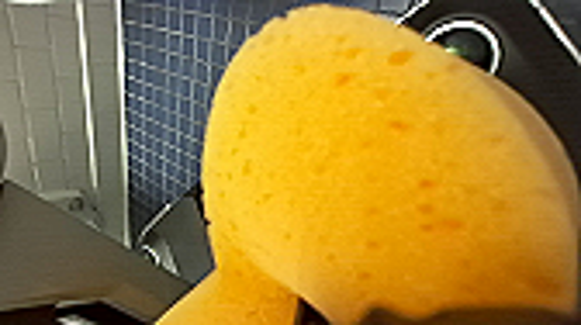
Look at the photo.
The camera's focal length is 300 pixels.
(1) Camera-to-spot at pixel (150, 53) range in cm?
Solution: Approximately 81.1 cm
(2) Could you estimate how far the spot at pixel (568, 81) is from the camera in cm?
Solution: Approximately 19.0 cm
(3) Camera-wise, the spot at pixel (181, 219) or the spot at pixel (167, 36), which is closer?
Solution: The spot at pixel (181, 219)
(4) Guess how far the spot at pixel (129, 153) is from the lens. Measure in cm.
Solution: Approximately 99.8 cm
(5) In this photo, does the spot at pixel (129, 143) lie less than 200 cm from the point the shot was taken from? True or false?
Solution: True
